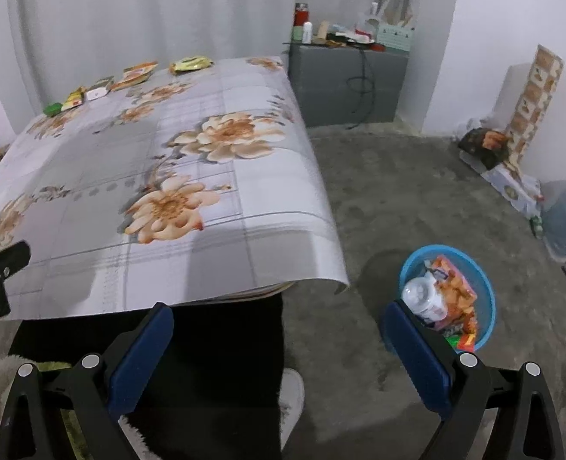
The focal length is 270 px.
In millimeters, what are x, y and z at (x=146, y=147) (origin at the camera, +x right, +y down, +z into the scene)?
(-171, -104, 288)

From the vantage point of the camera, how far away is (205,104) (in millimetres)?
357

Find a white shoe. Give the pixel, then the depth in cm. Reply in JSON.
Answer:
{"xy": [293, 393], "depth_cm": 47.5}

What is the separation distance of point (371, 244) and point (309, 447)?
597mm

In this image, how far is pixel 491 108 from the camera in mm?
1111

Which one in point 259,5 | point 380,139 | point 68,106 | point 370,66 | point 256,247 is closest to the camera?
point 256,247

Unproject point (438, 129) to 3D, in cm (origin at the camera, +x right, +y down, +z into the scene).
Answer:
(87.1, -56.2, 121.6)

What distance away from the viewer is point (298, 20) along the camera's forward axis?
0.921m

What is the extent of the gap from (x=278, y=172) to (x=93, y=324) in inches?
8.40

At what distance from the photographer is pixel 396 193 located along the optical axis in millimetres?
923

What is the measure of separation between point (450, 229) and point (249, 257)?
0.901m

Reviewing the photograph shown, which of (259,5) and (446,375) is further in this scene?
(259,5)

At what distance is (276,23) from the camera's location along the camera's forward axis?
2.884 ft

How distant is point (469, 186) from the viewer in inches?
38.73

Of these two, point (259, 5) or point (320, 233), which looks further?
point (259, 5)

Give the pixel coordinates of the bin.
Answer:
(447, 294)

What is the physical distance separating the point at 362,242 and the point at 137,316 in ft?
2.343

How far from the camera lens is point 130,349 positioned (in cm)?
6.9

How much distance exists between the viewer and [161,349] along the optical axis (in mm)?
91
